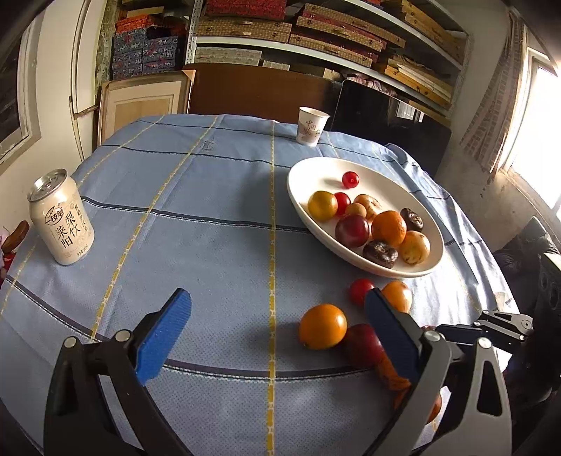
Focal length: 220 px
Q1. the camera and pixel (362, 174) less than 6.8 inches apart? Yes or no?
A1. no

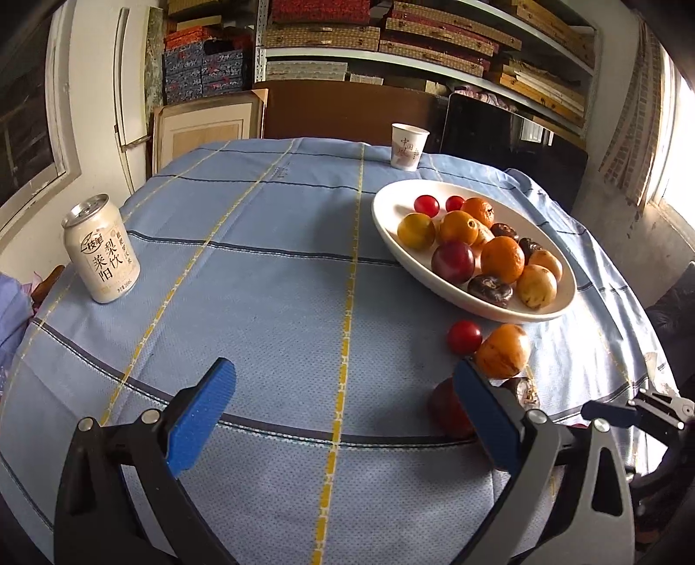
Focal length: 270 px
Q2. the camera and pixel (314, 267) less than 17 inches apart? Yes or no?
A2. yes

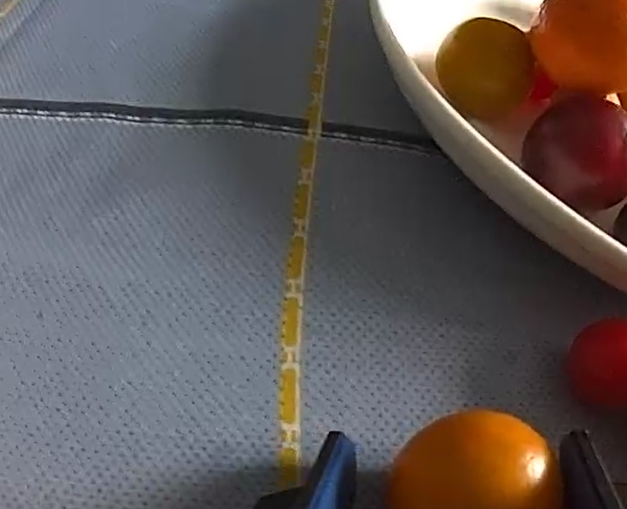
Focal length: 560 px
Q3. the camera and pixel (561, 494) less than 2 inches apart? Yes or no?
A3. no

